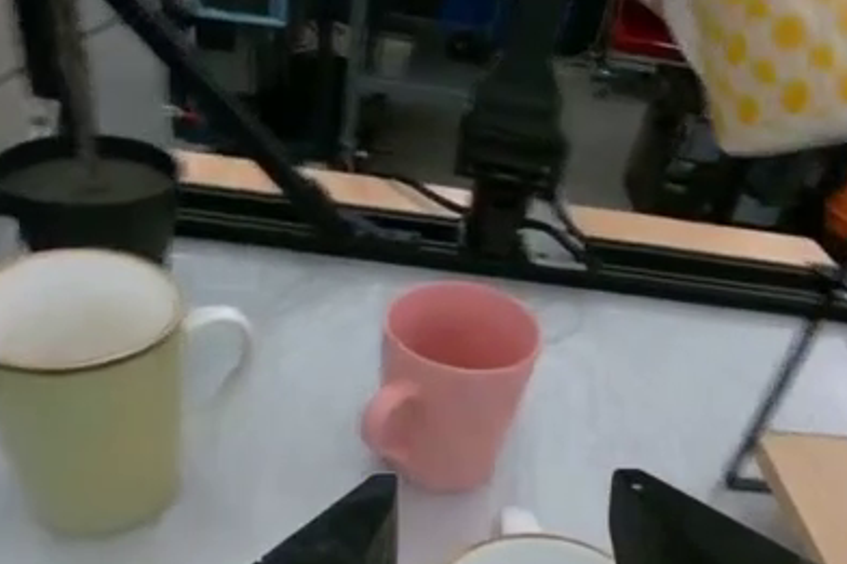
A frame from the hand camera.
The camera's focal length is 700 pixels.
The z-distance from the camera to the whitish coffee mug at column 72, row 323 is 30.0 cm.
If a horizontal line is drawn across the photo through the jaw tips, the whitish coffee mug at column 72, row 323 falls above it.
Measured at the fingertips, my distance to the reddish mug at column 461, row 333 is 30.3 cm.
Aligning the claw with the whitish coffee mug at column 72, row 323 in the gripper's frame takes 16.8 cm left and 2.7 cm down.
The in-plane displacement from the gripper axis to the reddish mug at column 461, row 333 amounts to 0.4 cm right and 6.3 cm down.
